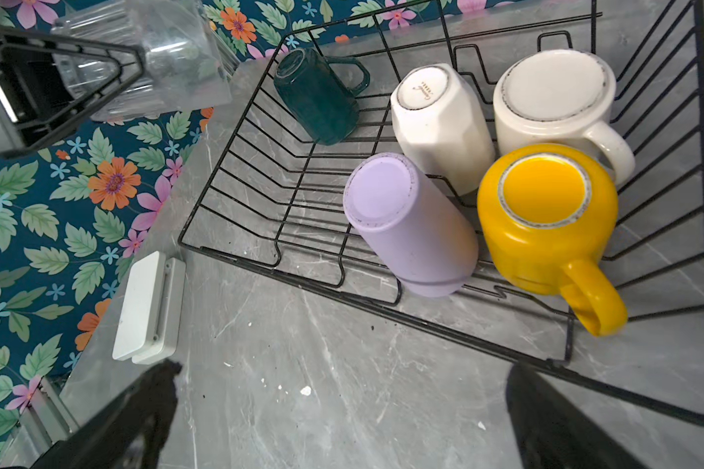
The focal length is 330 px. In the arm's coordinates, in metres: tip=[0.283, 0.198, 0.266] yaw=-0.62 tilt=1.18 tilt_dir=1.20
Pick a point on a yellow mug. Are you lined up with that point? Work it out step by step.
Yellow mug: at (547, 200)
Spot straight below the gripper: (493, 426)
Gap right in the picture ≈ 0.082 m
Gap up in the picture ≈ 0.103 m
Picture right, in the arm's axes = (cos(yaw), sin(yaw)) = (cos(-0.62), sin(-0.62)) = (0.814, -0.581)
Picture up, in the arm's axes = (-sin(yaw), cos(yaw)) = (0.581, 0.814)
Move = gap right * picture right + gap up * picture up = 0.082 * (0.814, -0.581) + 0.103 * (0.581, 0.814) = (0.127, 0.036) m
Goal = tip + move = (0.283, 0.198) + (0.127, 0.036) = (0.410, 0.234) m
Length of the move = sqrt(0.127^2 + 0.036^2) = 0.132 m
Lined up (within 0.02 m)? 0.132 >= 0.02, so no
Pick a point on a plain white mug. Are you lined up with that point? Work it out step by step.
Plain white mug: at (554, 94)
Spot straight below the gripper: (493, 426)
Gap right in the picture ≈ 0.117 m
Gap up in the picture ≈ 0.193 m
Picture right, in the arm's axes = (cos(yaw), sin(yaw)) = (cos(-0.62), sin(-0.62)) = (0.814, -0.581)
Picture up, in the arm's axes = (-sin(yaw), cos(yaw)) = (0.581, 0.814)
Move = gap right * picture right + gap up * picture up = 0.117 * (0.814, -0.581) + 0.193 * (0.581, 0.814) = (0.207, 0.089) m
Goal = tip + move = (0.283, 0.198) + (0.207, 0.089) = (0.490, 0.287) m
Length of the move = sqrt(0.207^2 + 0.089^2) = 0.225 m
Lined up (within 0.02 m)? 0.225 >= 0.02, so no
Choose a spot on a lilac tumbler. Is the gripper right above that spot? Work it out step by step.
Lilac tumbler: at (415, 229)
Spot straight below the gripper: (493, 426)
Gap right in the picture ≈ 0.000 m
Gap up in the picture ≈ 0.101 m
Picture right, in the arm's axes = (cos(yaw), sin(yaw)) = (cos(-0.62), sin(-0.62)) = (0.814, -0.581)
Picture up, in the arm's axes = (-sin(yaw), cos(yaw)) = (0.581, 0.814)
Move = gap right * picture right + gap up * picture up = 0.000 * (0.814, -0.581) + 0.101 * (0.581, 0.814) = (0.059, 0.082) m
Goal = tip + move = (0.283, 0.198) + (0.059, 0.082) = (0.342, 0.280) m
Length of the move = sqrt(0.059^2 + 0.082^2) = 0.101 m
Lined up (within 0.02 m)? 0.101 >= 0.02, so no
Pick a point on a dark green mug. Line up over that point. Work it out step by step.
Dark green mug: at (319, 98)
Spot straight below the gripper: (493, 426)
Gap right in the picture ≈ -0.102 m
Gap up in the picture ≈ 0.325 m
Picture right, in the arm's axes = (cos(yaw), sin(yaw)) = (cos(-0.62), sin(-0.62)) = (0.814, -0.581)
Picture up, in the arm's axes = (-sin(yaw), cos(yaw)) = (0.581, 0.814)
Move = gap right * picture right + gap up * picture up = -0.102 * (0.814, -0.581) + 0.325 * (0.581, 0.814) = (0.106, 0.324) m
Goal = tip + move = (0.283, 0.198) + (0.106, 0.324) = (0.389, 0.522) m
Length of the move = sqrt(0.106^2 + 0.324^2) = 0.341 m
Lined up to begin with (within 0.02 m)? 0.341 >= 0.02, so no
